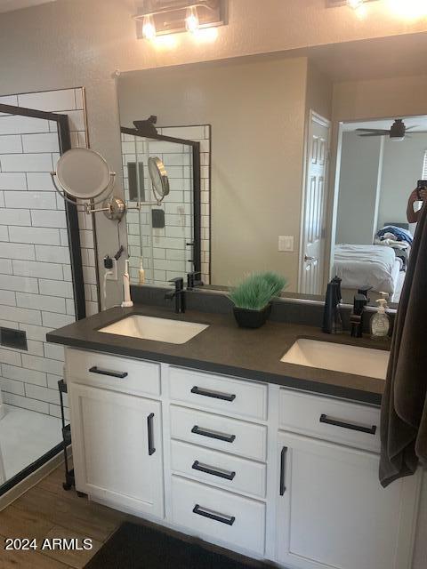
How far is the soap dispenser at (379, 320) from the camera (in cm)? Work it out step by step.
Endpoints: (379, 298), (379, 337)
Real size ≈ 15.9 cm
Size in the image = 337 − 298 = 39 px
Focal length ≈ 430 px
Distance = focal length × real size / size in the image = 430 × 15.9 / 39 = 175.3 cm
